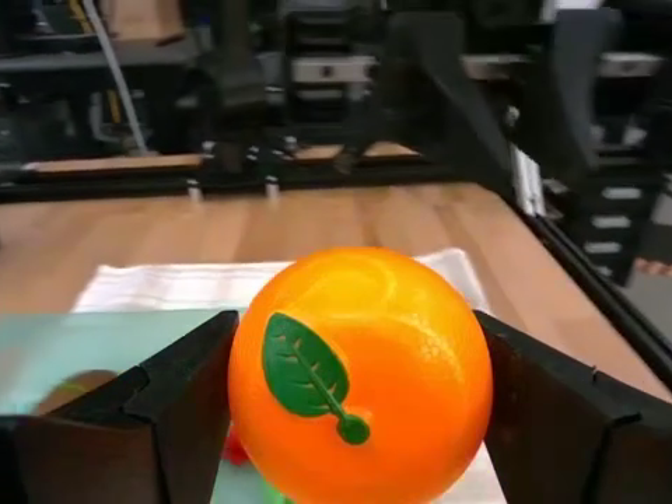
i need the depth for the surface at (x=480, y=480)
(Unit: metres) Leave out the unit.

0.256

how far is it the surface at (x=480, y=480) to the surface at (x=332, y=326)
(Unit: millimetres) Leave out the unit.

229

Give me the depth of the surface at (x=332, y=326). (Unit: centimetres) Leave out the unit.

7.7

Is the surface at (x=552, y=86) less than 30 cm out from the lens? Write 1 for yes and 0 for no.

1

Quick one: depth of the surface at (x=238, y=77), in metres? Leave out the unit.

0.543

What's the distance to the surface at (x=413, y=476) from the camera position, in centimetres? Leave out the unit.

7.5

